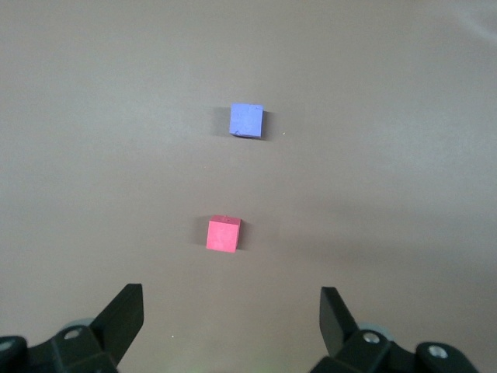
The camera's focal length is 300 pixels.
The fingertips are 0.498m off the table.
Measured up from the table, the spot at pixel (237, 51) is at 0.000m.
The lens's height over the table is 0.653m.
